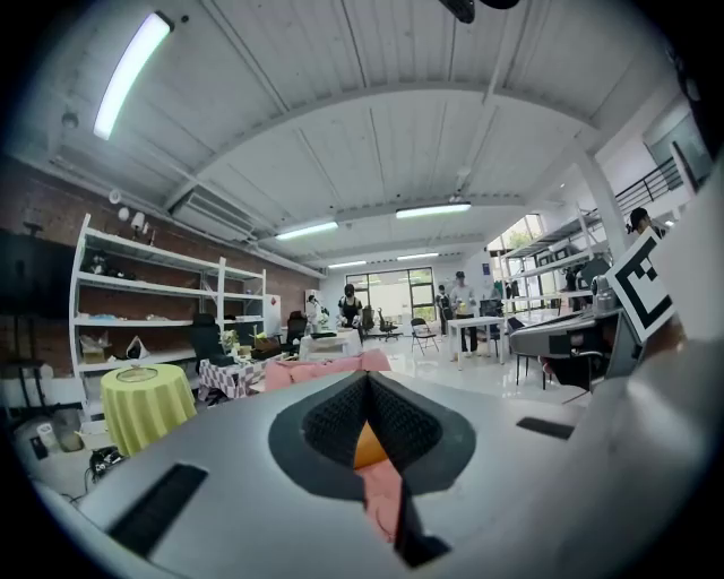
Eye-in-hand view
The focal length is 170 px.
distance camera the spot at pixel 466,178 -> 6.7 ft
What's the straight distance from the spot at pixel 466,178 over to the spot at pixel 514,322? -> 7.1 ft
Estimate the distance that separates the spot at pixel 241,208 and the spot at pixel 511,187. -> 14.5 ft
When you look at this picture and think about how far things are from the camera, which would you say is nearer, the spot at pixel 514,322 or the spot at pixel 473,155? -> the spot at pixel 473,155
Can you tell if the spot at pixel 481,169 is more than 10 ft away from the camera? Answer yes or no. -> no
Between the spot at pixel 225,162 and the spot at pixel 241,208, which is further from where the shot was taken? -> the spot at pixel 241,208
